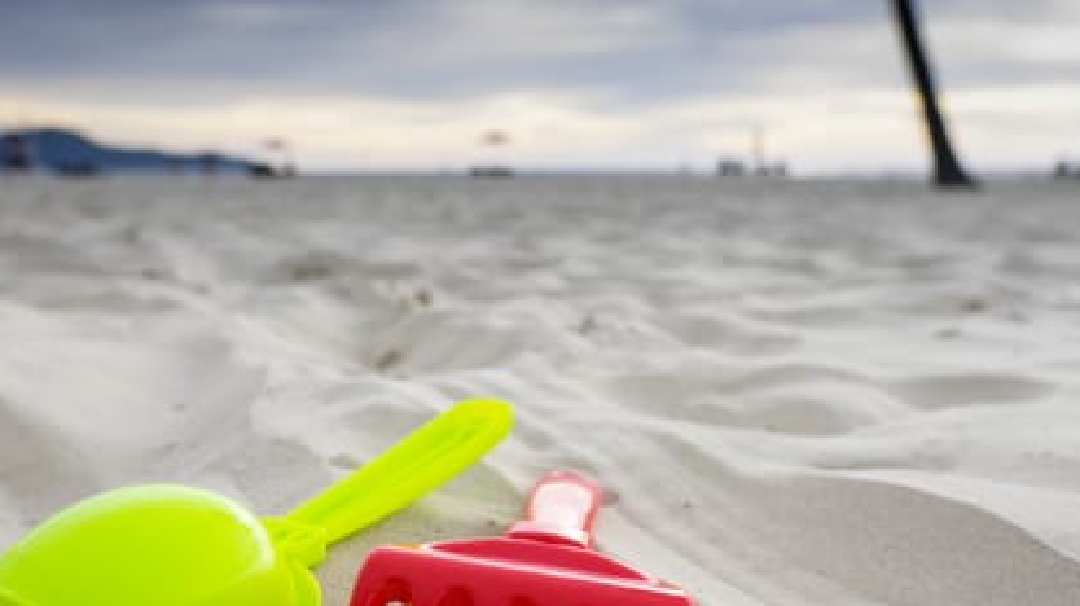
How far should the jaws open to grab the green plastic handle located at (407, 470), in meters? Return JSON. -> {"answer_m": 0.019}
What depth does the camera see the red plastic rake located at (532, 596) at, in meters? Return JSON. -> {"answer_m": 0.423}
